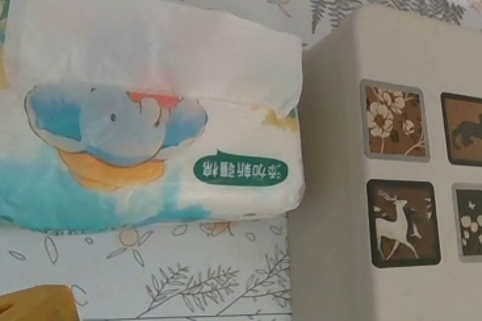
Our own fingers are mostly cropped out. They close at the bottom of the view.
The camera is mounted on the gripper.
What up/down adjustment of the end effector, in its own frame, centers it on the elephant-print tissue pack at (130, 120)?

For the arm to point straight at the elephant-print tissue pack at (130, 120), its up/down shift in the gripper's own frame is 1 in down.

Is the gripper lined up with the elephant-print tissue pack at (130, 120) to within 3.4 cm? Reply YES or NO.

NO

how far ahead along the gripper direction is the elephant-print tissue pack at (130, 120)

To be level with the elephant-print tissue pack at (130, 120), the gripper must still advance 5 in.

